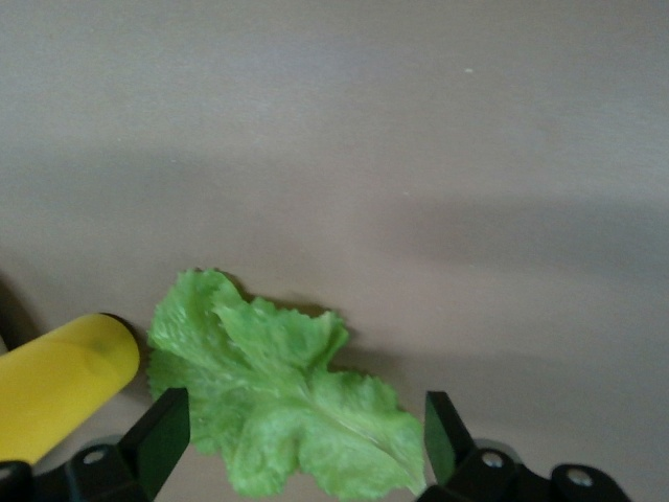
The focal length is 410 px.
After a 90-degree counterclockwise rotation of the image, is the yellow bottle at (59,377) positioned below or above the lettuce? below
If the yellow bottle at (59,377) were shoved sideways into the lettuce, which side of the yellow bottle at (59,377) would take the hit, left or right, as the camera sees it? right
